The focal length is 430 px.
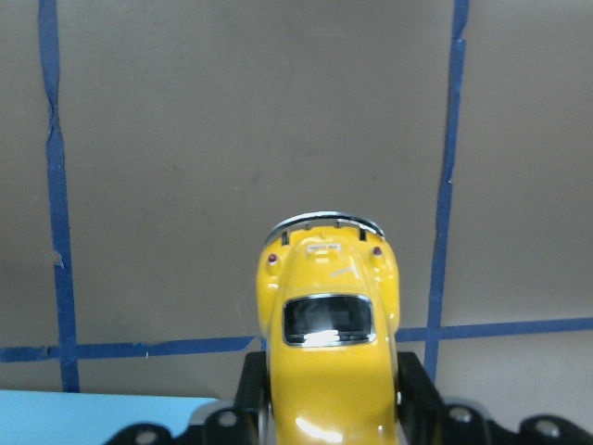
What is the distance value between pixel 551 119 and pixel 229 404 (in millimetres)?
274

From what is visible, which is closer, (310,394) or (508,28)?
(310,394)

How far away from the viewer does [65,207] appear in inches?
9.84

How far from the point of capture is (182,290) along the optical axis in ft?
0.877

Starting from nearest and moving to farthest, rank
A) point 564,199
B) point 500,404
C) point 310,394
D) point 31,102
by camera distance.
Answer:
point 310,394 < point 31,102 < point 564,199 < point 500,404

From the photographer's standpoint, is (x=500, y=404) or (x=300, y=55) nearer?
(x=300, y=55)

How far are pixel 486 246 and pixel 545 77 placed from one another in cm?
11.5

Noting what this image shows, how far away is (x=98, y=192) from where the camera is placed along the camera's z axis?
9.89 inches

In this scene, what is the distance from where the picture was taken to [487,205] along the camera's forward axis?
11.30 inches

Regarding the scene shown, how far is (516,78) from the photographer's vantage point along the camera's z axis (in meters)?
0.275

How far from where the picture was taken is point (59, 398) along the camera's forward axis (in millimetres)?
260

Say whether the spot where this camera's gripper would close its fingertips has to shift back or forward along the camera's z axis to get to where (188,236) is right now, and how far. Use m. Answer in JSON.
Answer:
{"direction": "forward", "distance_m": 0.103}

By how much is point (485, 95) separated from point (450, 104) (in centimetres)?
2.4

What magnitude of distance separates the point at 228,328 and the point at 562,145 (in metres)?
0.252

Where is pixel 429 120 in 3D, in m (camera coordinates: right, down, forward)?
(0.083, -0.064, 0.272)

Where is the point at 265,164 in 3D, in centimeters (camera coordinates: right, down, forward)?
(-2.0, -3.5, 26.2)

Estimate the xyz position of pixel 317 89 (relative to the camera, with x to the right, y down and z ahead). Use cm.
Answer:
(1.1, -8.0, 25.9)

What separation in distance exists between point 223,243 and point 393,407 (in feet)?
0.536

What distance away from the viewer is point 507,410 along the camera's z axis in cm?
31.7

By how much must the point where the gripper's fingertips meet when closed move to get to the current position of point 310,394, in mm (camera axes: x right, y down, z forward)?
(-8, -10, -40)

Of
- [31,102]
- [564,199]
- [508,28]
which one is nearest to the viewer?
[31,102]

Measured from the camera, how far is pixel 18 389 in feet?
0.854

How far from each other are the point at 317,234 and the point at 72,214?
175 mm

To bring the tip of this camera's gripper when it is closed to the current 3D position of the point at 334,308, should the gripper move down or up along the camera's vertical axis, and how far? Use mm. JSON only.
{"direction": "up", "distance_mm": 33}

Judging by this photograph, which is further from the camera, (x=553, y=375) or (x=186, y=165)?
(x=553, y=375)

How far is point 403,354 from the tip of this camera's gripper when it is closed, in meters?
0.029

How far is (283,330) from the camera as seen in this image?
12.5 cm
